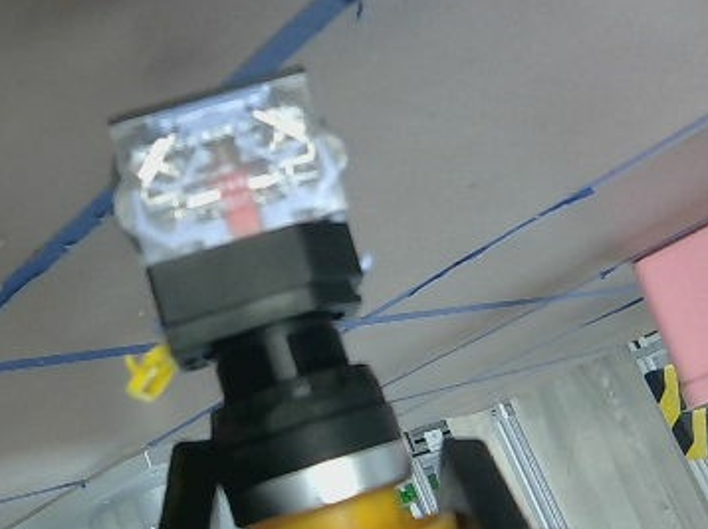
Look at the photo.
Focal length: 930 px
Query: Camera-to-point column 20, row 145 range?
Result: 18.3 cm
Query: Camera-to-point column 80, row 175 range?
Result: 20.6 cm
Query: Camera-to-point column 302, row 512 range?
Result: 13.0 cm
Query: Camera-to-point column 447, row 175 range?
Result: 31.4 cm
Query: Camera-to-point column 560, row 329 range?
Result: 86.3 cm
